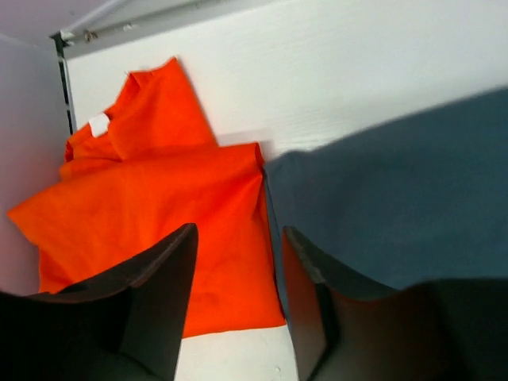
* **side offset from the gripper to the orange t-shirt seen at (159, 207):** left: 71 mm
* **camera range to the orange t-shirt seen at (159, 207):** 260 mm
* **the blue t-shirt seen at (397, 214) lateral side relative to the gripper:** right
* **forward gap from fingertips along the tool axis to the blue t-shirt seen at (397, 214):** 47 mm
